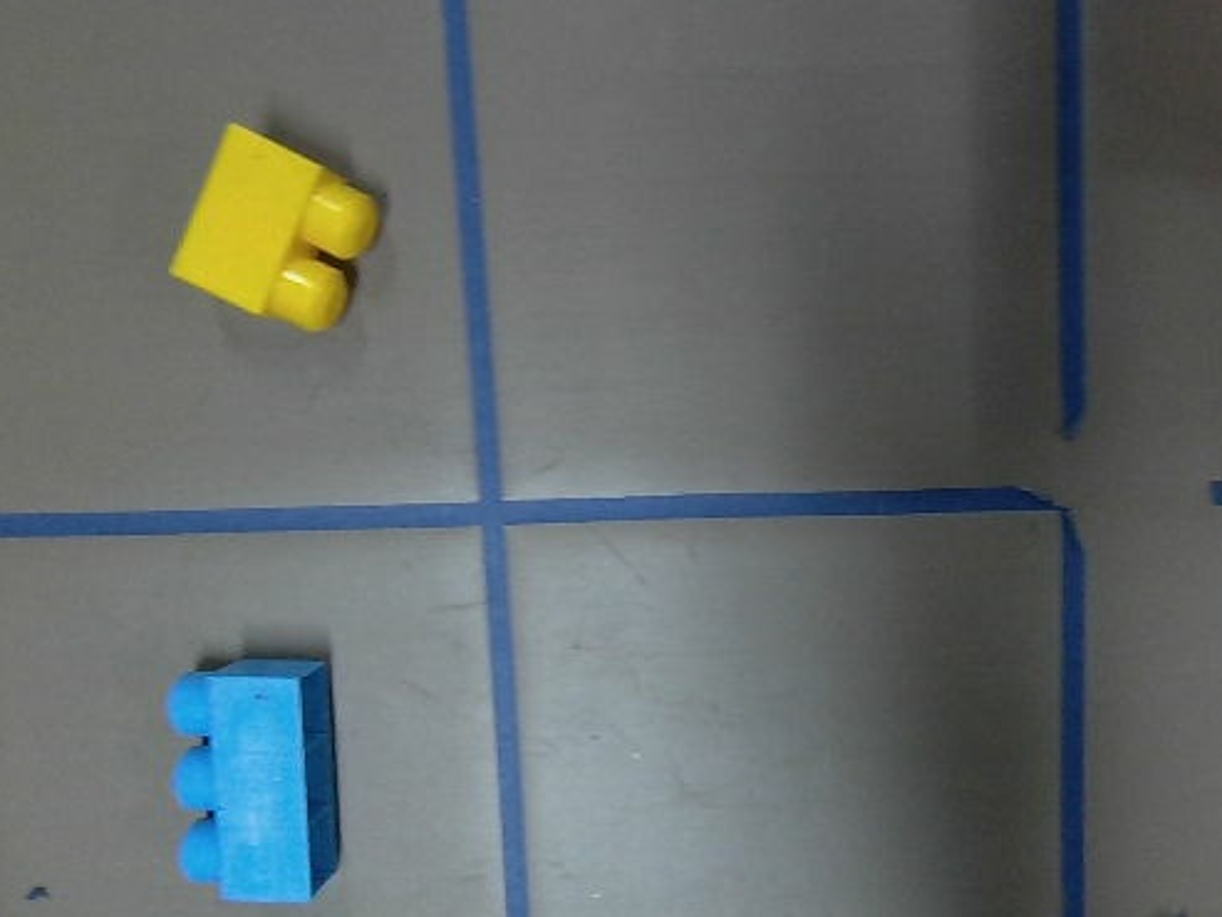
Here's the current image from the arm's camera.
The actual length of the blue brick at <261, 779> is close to 10 centimeters.
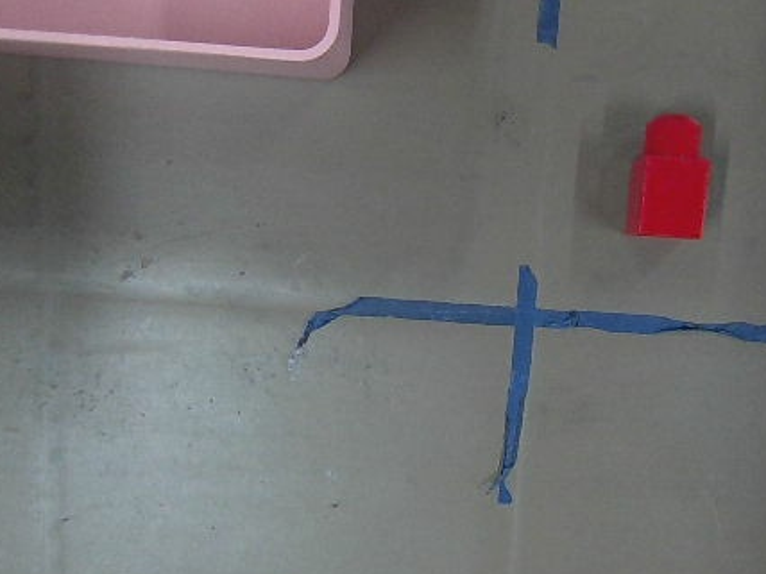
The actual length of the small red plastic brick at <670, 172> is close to 6 centimeters.
